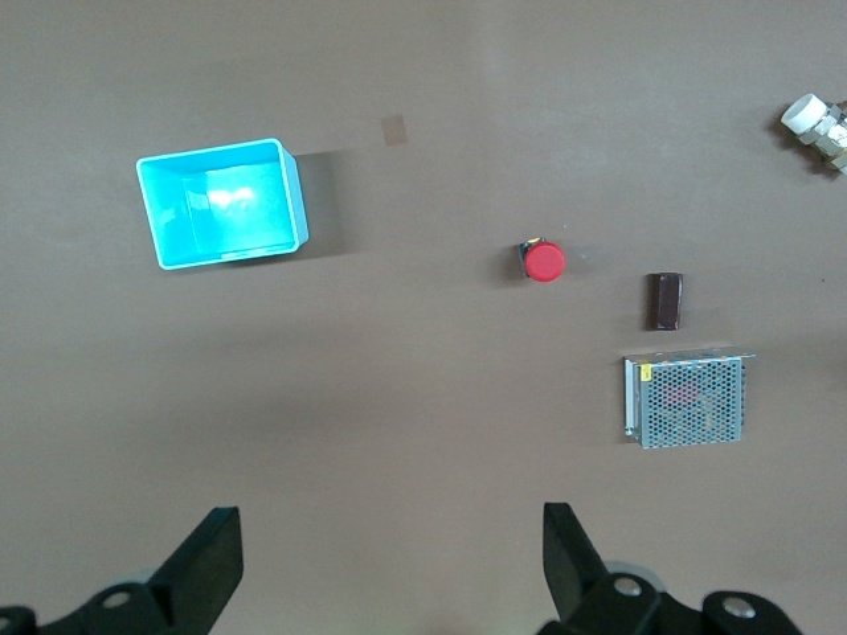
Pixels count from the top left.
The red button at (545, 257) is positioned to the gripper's right.
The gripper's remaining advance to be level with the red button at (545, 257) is 13.6 inches.
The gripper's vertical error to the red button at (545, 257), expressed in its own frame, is 3.8 inches up.
